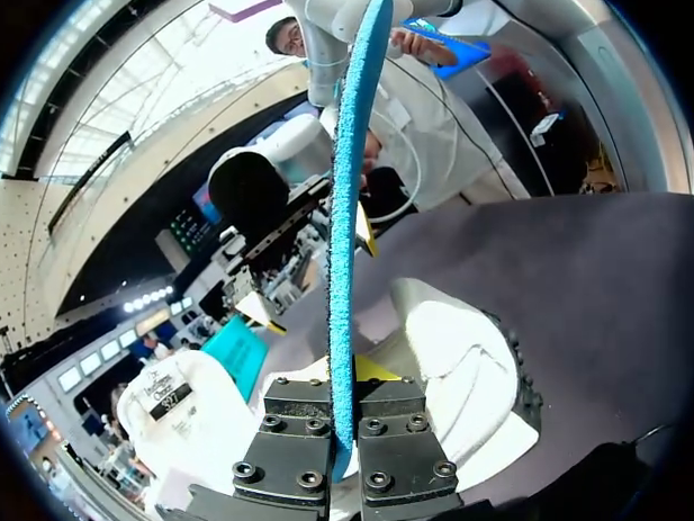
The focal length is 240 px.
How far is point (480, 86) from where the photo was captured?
3.540 feet

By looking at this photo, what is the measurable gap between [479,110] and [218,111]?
5.950 m

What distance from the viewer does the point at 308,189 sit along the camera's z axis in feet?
0.707

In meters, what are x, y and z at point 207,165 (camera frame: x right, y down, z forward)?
(-3.591, -2.454, 5.041)

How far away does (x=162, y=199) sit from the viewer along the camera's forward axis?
470.8 centimetres

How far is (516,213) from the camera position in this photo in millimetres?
299

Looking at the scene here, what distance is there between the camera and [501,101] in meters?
1.055

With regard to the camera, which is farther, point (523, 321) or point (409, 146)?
point (409, 146)

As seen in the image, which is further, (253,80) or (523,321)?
(253,80)

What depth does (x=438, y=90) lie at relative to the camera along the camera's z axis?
1.912 ft

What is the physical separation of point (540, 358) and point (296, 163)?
388 millimetres

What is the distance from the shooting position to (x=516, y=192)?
0.618 meters

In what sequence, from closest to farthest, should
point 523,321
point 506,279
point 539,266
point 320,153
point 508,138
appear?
point 523,321, point 539,266, point 506,279, point 320,153, point 508,138

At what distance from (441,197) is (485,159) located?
0.678 feet

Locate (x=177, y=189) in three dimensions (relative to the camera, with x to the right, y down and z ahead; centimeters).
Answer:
(-441.3, -186.5, 485.1)

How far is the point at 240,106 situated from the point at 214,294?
5.025 metres

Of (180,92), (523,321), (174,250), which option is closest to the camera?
(523,321)

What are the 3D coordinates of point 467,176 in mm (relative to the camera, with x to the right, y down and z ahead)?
(386, -272, 661)

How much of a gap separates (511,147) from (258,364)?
6.287 ft

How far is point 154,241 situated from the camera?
4.856m

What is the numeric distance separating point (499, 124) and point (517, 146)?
210 mm

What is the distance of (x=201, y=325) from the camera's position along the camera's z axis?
17.822 feet

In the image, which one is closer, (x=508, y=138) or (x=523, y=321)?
(x=523, y=321)
